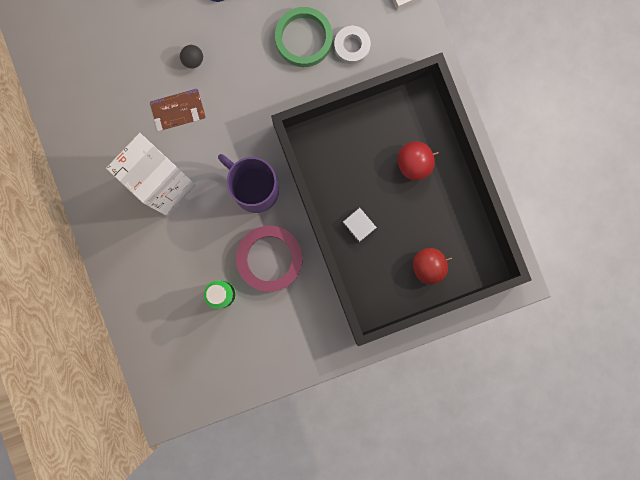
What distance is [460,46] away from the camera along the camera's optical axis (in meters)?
2.22

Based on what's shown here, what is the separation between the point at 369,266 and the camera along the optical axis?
143.7 centimetres

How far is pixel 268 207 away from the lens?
142.1 centimetres

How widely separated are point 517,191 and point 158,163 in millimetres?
1218

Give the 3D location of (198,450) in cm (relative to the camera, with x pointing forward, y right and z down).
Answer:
(215.1, -30.9, 53.5)

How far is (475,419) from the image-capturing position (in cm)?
216.1

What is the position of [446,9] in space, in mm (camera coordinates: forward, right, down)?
(2230, 333, -607)

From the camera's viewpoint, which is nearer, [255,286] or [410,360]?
[255,286]

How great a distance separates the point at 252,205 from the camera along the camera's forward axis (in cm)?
133.2

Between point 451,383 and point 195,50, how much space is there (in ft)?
3.77

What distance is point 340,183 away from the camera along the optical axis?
4.743ft

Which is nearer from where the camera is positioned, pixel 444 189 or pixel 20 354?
pixel 20 354

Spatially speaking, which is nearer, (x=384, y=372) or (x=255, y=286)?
(x=255, y=286)

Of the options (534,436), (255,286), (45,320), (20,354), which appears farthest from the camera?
(534,436)

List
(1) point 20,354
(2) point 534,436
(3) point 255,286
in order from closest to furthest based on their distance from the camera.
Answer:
(1) point 20,354
(3) point 255,286
(2) point 534,436

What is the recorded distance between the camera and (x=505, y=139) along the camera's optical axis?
2209mm

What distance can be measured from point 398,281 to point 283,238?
0.21 m

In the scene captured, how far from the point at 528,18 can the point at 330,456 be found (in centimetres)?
125.1

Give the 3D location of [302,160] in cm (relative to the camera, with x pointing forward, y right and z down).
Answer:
(144.8, -3.0, -13.6)

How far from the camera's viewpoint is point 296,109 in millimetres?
1381

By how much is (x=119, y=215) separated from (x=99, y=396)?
0.34 metres

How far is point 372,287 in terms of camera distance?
56.48 inches

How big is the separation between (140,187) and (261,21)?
411 millimetres
